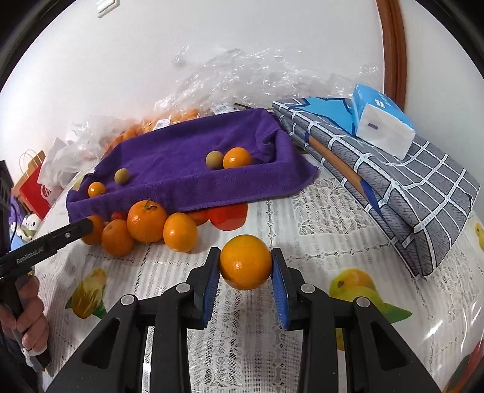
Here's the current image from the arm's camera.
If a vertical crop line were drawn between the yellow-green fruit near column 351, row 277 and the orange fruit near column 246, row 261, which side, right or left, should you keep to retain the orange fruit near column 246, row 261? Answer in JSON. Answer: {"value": "left"}
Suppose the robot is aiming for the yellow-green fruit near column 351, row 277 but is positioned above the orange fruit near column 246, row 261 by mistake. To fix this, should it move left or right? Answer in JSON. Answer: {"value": "right"}
